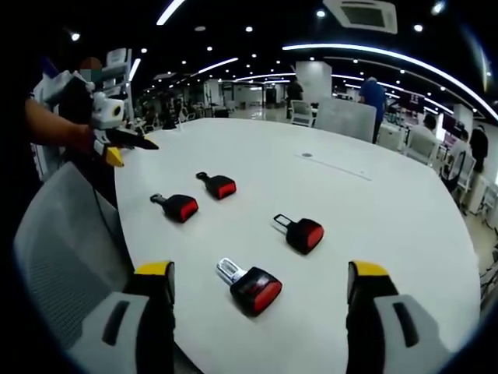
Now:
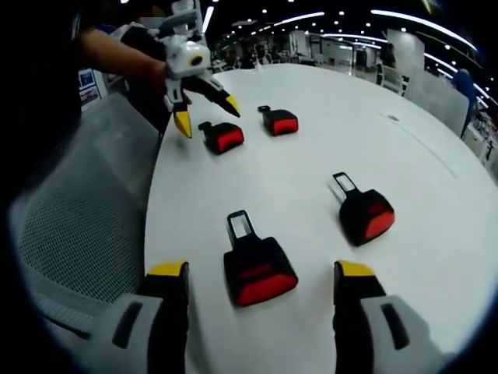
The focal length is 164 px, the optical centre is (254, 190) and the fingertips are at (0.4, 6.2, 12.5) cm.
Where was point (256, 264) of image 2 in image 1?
[255, 283]
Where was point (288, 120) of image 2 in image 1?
[228, 185]
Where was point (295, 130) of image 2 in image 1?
[234, 191]
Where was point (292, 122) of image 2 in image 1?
[231, 185]
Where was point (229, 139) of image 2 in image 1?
[188, 209]
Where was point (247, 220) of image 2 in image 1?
[231, 264]
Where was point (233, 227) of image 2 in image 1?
[224, 271]
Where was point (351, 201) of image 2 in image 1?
[291, 230]
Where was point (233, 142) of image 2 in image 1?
[190, 211]
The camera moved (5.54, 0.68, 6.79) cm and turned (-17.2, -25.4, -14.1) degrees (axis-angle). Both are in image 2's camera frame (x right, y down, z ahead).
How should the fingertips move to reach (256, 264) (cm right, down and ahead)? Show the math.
In image 1: (255, 283)
Lens distortion: too large to triangulate
Depth ~ 10.7 cm
Right of the camera ~ 0.1 cm
Down from the camera ~ 5.2 cm
Offset = (right, down, depth) - fingertips = (0.1, 5.2, 10.7) - (0.4, 6.2, 12.5) = (-0.3, -1.0, -1.8) cm
Would closing now pinch that exact spot? yes
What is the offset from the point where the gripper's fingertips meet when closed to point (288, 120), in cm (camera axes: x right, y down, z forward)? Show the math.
In image 1: (228, 185)
Lens distortion: too large to triangulate
Depth ~ 25.0 cm
Right of the camera ~ 5.5 cm
Down from the camera ~ -11.6 cm
Offset = (right, down, depth) - fingertips = (5.5, -11.6, 25.0) - (0.4, 6.2, 12.5) = (5.1, -17.8, 12.5) cm
Would closing now pinch that exact spot? no
